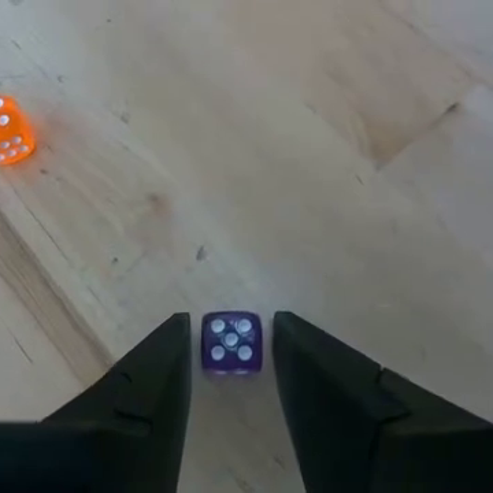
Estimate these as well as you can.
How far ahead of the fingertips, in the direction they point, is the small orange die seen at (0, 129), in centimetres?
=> 2.8
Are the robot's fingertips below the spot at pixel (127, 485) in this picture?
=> no
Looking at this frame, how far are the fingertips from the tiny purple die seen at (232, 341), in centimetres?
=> 0.4
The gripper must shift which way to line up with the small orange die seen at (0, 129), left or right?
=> left
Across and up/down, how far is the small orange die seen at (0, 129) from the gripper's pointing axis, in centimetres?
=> 6.3 to the left; 4.5 up
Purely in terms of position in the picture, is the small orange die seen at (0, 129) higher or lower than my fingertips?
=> higher
